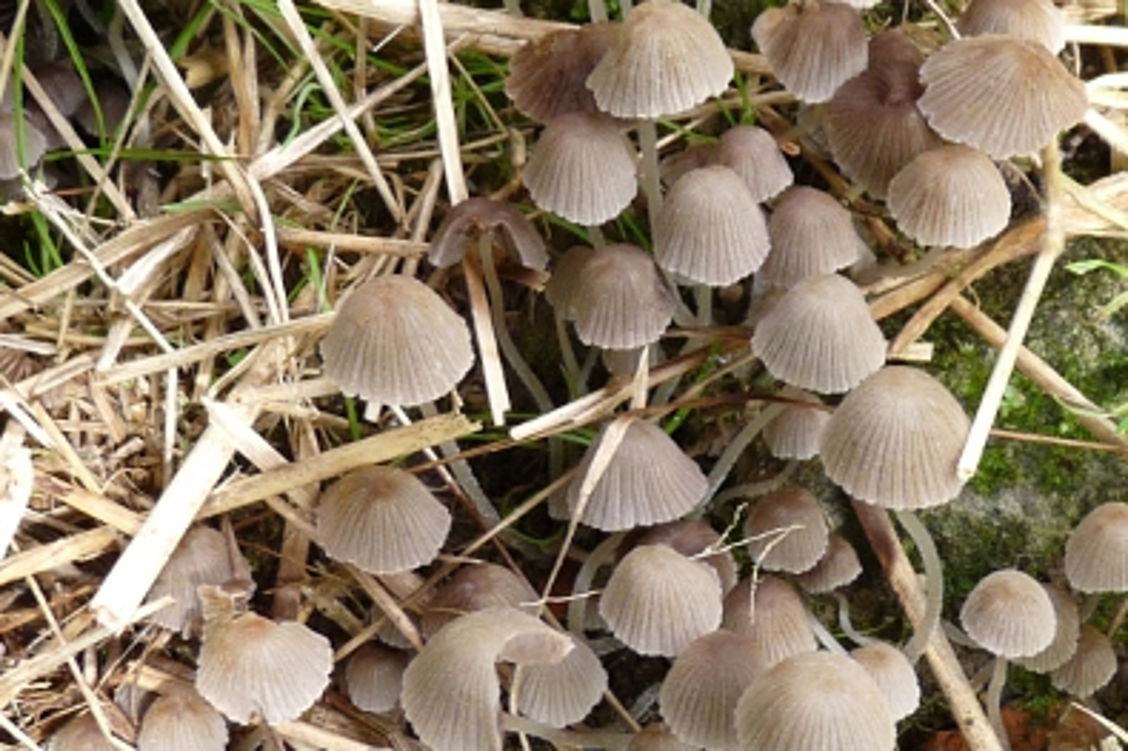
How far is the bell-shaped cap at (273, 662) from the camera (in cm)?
31.5
